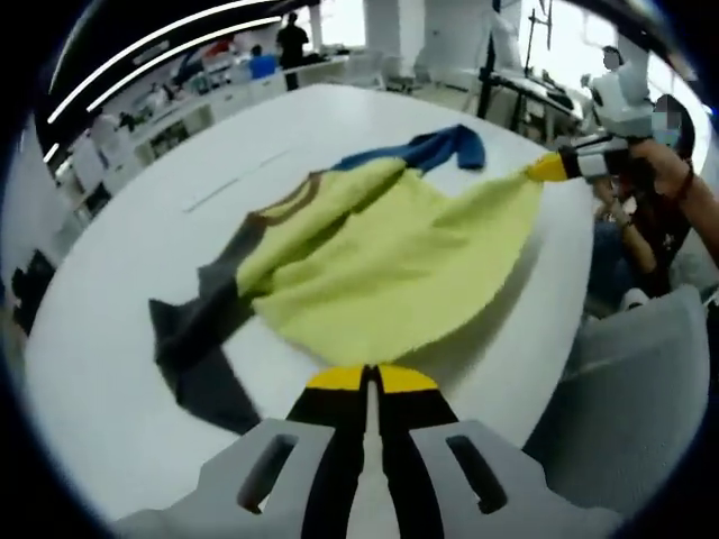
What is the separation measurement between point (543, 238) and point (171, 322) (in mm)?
470

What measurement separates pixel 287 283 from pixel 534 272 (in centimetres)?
28.3

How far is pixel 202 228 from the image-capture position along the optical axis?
1.024 feet

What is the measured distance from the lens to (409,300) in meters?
0.190

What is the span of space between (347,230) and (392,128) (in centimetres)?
34.7

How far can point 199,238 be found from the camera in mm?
299

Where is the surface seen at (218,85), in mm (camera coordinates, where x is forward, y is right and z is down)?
(3142, -3095, -3669)

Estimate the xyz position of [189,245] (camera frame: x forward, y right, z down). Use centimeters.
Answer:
(29.2, -27.6, -2.8)

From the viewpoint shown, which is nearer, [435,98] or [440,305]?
[440,305]

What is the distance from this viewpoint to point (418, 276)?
204 mm

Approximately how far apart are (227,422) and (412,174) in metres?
0.388

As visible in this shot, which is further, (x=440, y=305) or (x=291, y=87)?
(x=291, y=87)

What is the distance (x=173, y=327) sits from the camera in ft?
0.589

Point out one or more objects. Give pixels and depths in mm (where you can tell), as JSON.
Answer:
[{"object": "grey sleeve", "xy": [196, 338], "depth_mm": 191}, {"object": "white table", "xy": [135, 394]}, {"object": "blue sleeve", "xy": [433, 148], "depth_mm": 380}, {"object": "garment", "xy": [382, 253], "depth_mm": 209}]

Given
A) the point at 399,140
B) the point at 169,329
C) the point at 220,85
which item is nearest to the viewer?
the point at 169,329

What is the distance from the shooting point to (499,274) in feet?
0.609

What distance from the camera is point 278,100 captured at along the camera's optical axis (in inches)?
30.04

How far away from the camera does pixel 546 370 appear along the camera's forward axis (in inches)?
6.70
